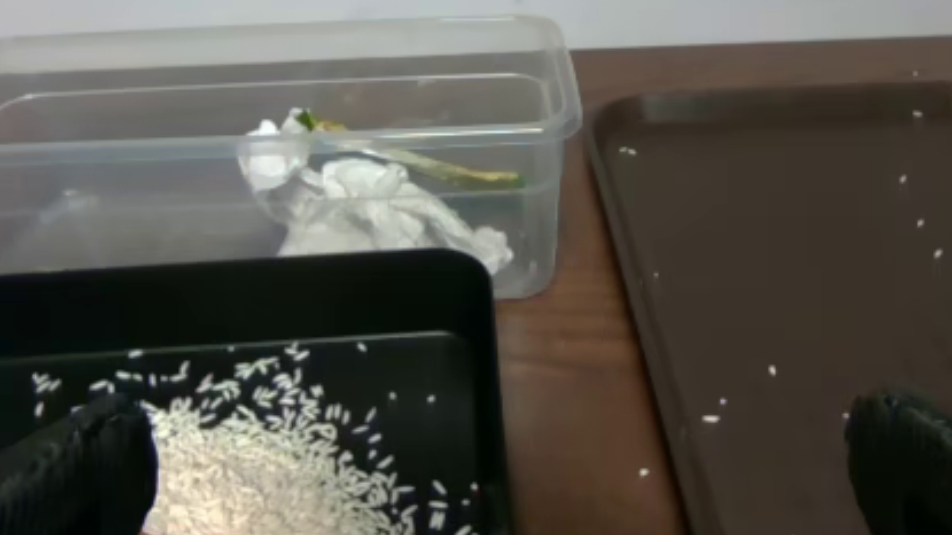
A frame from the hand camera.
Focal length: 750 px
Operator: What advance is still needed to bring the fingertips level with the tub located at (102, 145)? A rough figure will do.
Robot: 20 centimetres
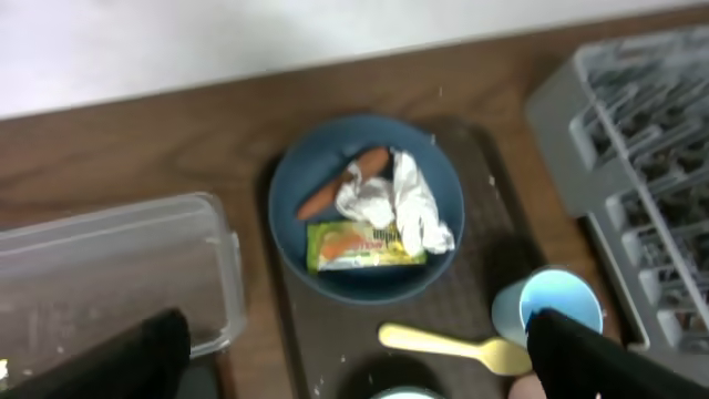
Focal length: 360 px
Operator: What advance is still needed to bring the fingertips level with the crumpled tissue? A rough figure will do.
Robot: 26 centimetres
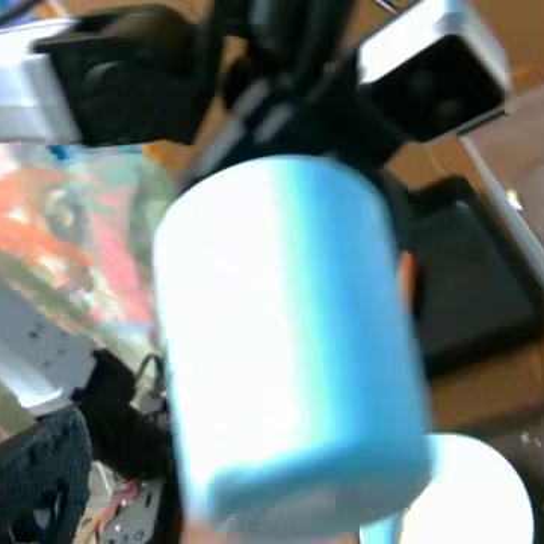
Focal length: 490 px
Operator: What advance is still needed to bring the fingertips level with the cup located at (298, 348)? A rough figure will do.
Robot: 2 centimetres
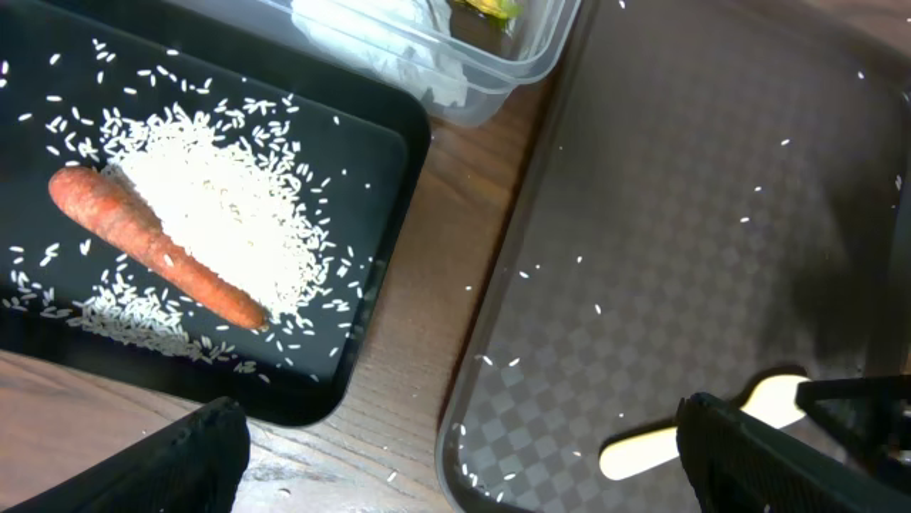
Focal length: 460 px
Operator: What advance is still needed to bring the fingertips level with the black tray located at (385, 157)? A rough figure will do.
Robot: 21 centimetres
